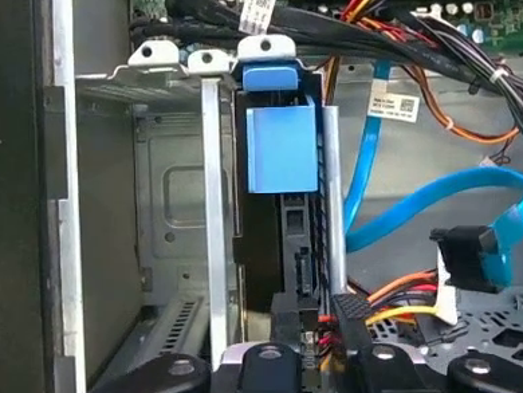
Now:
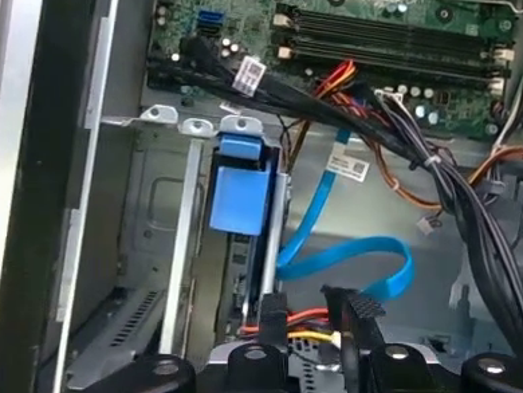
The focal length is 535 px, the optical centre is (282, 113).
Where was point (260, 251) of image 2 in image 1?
[321, 213]
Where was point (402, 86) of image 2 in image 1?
[436, 5]
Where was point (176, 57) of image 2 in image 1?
[164, 19]
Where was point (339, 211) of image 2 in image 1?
[388, 167]
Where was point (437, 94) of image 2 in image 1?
[478, 8]
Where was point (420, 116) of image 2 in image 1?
[464, 34]
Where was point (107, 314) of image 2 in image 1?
[139, 339]
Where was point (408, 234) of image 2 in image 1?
hidden
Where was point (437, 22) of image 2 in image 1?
out of view
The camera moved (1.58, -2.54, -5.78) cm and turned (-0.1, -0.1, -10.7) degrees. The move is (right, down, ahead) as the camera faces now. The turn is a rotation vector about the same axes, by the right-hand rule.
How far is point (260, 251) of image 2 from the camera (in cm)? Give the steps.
Match in image 1: (321, 213)
Lens distortion: small
With the camera's turn undone = (321, 213) rotated by (0.1, 0.1, 10.7) degrees = (303, 218)
Parallax in x = 303 - 260 = 43 px
Pixels from centre = 303 - 282 = 21 px
Depth = (focal length · move right - pixels from centre · move ahead) / parallax = (535 · 1.58 - 21 · (-5.78)) / 43 = (845.3 - (-121.38)) / 43 = 966.68 / 43 = 22.5 cm
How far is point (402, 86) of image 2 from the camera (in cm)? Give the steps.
Match in image 1: (436, 5)
Lens distortion: small
With the camera's turn undone = (436, 5) rotated by (0.1, 0.1, 10.7) degrees = (455, 35)
Parallax in x = 455 - 402 = 53 px
Pixels from centre = 455 - 282 = 173 px
Depth = (focal length · move right - pixels from centre · move ahead) / parallax = (535 · 1.58 - 173 · (-5.78)) / 53 = (845.3 - (-999.94)) / 53 = 1845.24 / 53 = 34.8 cm
